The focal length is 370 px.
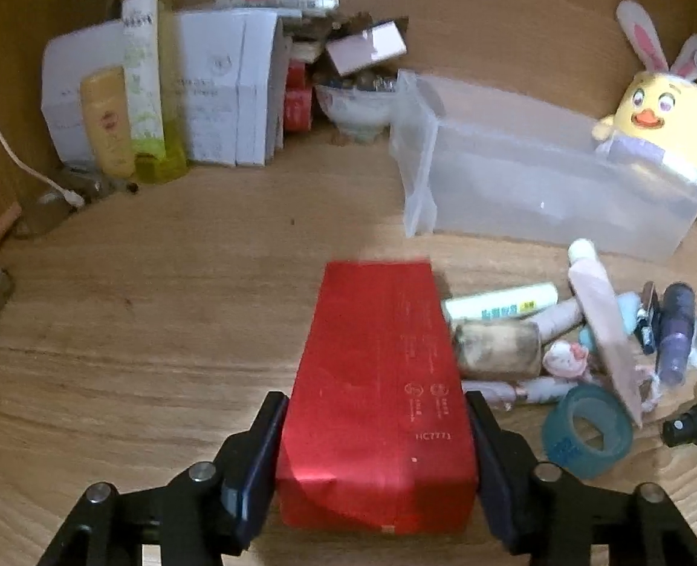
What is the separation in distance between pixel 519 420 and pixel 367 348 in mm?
76

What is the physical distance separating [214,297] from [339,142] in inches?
8.81

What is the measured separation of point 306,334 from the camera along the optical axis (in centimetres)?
17.0

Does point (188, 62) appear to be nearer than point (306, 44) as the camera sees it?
Yes

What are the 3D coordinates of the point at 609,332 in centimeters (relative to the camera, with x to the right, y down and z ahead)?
(12.2, 2.2, 14.3)

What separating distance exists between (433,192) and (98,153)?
0.278 meters

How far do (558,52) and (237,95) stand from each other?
397 mm

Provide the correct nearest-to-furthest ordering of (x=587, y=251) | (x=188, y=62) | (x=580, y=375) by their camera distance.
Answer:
1. (x=580, y=375)
2. (x=587, y=251)
3. (x=188, y=62)

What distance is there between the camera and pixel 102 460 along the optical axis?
0.112m

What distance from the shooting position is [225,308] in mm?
179

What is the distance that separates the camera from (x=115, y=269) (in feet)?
0.642

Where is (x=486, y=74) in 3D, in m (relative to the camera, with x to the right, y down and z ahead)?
(0.166, -0.263, 0.389)

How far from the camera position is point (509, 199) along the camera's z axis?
21.7cm

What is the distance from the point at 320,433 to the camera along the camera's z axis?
94 millimetres

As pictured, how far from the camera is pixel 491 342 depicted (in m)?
0.142

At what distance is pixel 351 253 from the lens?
0.715 ft

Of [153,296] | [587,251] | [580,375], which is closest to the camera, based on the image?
[580,375]

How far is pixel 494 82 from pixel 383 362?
1.411 ft

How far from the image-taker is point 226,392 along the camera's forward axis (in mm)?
144

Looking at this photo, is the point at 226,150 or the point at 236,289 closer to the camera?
the point at 236,289

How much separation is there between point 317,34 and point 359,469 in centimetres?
33.6

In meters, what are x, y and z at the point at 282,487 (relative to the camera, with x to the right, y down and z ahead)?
(-0.018, 0.052, 0.084)

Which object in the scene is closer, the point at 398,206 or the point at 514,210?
the point at 514,210
